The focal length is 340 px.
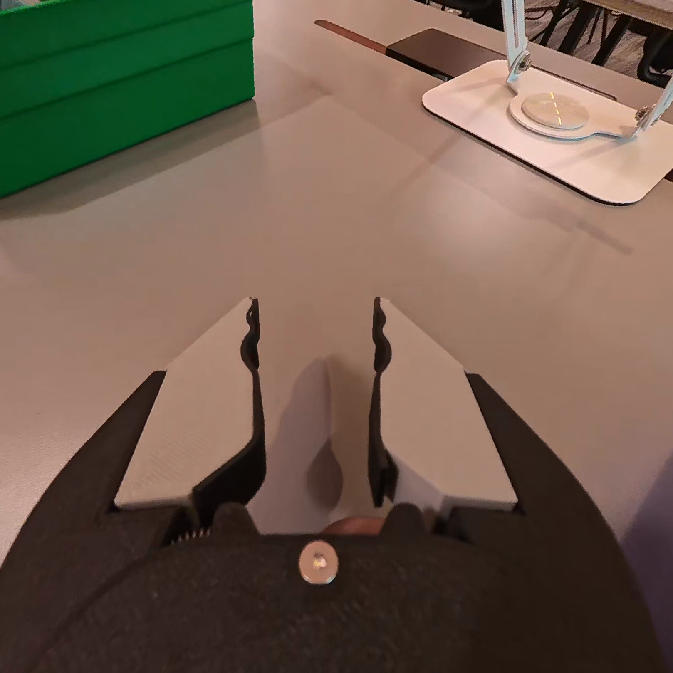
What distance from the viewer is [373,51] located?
0.42 m

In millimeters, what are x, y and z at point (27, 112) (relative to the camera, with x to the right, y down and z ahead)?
(-220, -159, 222)

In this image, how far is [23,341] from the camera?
0.19 m

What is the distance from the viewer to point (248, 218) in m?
0.26

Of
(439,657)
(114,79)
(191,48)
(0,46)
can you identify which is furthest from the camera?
(191,48)

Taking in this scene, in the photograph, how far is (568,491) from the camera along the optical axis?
6.7 centimetres

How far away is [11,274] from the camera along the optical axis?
0.21 meters

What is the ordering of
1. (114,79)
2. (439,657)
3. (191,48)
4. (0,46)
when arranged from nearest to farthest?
(439,657) → (0,46) → (114,79) → (191,48)

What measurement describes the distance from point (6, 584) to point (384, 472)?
0.07 meters

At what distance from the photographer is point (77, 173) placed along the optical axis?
0.883ft

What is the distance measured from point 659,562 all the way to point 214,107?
0.45 m

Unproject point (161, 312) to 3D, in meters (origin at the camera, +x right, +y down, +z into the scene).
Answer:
(-0.113, -0.016, 0.208)

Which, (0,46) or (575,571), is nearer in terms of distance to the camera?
(575,571)

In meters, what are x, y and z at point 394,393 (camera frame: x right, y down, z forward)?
(0.014, 0.014, 0.087)

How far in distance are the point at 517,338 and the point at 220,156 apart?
0.925ft

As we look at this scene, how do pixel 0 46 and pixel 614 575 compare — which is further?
pixel 0 46

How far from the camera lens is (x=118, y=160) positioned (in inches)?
11.06

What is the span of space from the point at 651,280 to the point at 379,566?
0.30 m

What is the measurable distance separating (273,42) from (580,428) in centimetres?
52.6

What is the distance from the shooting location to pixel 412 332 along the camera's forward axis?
11.2 centimetres

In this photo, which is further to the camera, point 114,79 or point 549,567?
point 114,79

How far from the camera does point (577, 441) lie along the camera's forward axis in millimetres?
187

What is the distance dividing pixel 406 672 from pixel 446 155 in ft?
1.16
